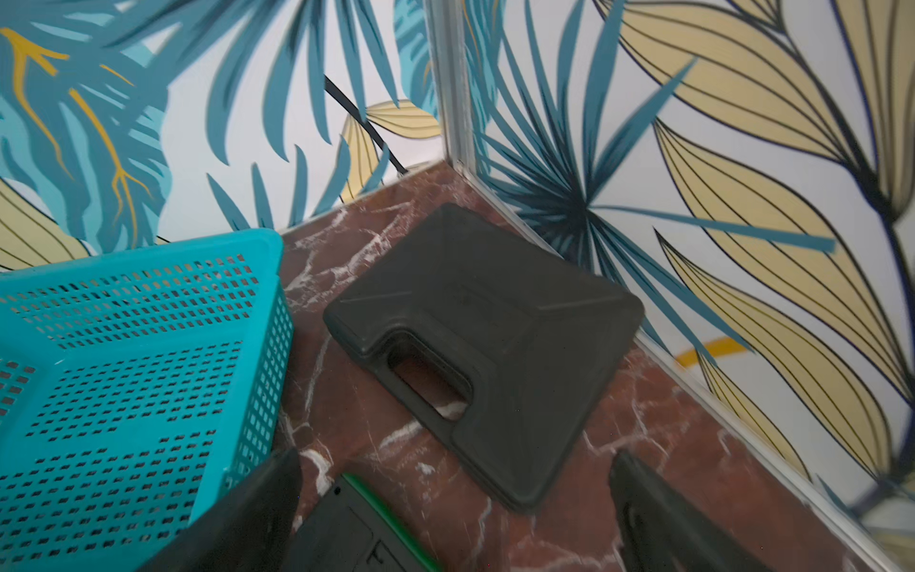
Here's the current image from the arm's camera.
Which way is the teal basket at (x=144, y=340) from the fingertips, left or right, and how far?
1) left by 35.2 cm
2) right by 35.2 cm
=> 1) left by 35.2 cm
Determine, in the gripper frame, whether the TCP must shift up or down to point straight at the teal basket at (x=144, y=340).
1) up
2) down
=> 2) down
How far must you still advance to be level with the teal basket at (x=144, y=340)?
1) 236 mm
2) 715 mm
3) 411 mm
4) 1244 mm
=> 1) 236 mm
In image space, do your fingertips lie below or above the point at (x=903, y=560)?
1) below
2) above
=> 2) above
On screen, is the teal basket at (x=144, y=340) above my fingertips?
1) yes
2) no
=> 1) yes
